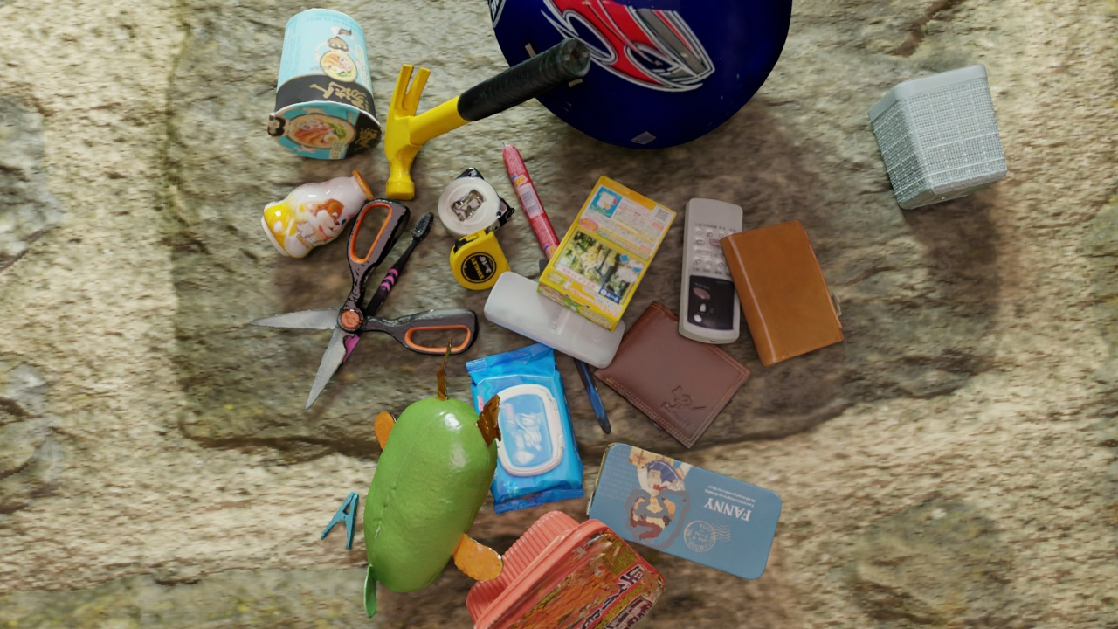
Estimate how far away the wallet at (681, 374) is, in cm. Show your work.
Edges: (624, 335), (721, 411)
Real size: about 12.1 cm
Size in pixels = sqrt((721 - 624)^2 + (411 - 335)^2) = 123 px
Focal length: about 800 px
Depth = focal length * real size / size in pixels = 800 * 12.1 / 123 = 78.7 cm
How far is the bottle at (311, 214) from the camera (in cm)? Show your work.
Edges: (268, 239), (366, 184)
Real size: about 11.3 cm
Size in pixels = sqrt((366 - 268)^2 + (239 - 184)^2) = 112 px
Depth = focal length * real size / size in pixels = 800 * 11.3 / 112 = 80.7 cm
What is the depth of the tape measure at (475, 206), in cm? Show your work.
Edges: (456, 178), (499, 226)
Real size: about 6.6 cm
Size in pixels = sqrt((499 - 456)^2 + (226 - 178)^2) = 64 px
Depth = focal length * real size / size in pixels = 800 * 6.6 / 64 = 82.5 cm
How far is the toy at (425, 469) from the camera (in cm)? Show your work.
Edges: (447, 353), (369, 616)
Real size: about 25.0 cm
Size in pixels = sqrt((447 - 369)^2 + (616 - 353)^2) = 274 px
Depth = focal length * real size / size in pixels = 800 * 25.0 / 274 = 73.0 cm
